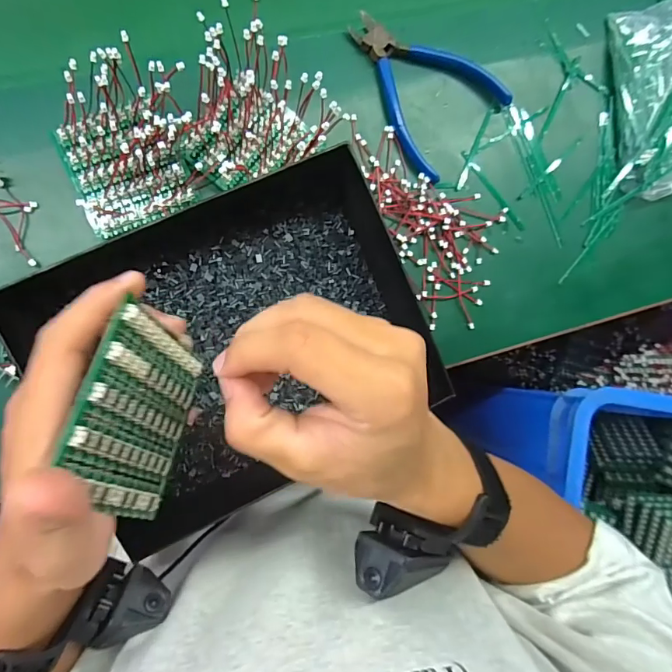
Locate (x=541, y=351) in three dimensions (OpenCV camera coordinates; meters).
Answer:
(0.323, 0.025, 0.737)

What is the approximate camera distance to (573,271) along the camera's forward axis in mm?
427

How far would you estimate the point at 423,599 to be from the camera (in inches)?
10.58

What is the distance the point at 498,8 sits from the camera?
41.6cm

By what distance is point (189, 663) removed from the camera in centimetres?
21.7

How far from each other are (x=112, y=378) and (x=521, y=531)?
27.5 centimetres

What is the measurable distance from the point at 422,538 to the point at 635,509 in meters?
0.528

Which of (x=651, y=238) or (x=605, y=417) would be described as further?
(x=605, y=417)

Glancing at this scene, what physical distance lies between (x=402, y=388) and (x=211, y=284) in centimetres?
18.8

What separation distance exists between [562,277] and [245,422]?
1.171 feet

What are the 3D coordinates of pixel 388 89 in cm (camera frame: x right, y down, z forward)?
(4.2, -20.6, 37.7)

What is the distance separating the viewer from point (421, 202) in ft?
1.263

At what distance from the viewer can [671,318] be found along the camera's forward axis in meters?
0.778

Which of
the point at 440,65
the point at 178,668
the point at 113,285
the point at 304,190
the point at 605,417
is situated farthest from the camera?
the point at 605,417

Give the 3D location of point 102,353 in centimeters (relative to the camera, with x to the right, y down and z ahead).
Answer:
(-9.6, 0.7, 17.7)

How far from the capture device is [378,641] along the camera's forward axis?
0.224 meters

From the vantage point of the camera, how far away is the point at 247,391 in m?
0.182

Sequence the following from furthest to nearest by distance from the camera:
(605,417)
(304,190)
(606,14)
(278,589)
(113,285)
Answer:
(605,417) → (606,14) → (304,190) → (278,589) → (113,285)

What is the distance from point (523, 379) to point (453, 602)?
59.8 cm

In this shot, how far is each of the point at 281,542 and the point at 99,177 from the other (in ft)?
0.976

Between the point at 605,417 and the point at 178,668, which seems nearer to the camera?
the point at 178,668

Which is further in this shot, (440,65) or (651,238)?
(651,238)

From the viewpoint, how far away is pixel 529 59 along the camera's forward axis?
0.415 meters
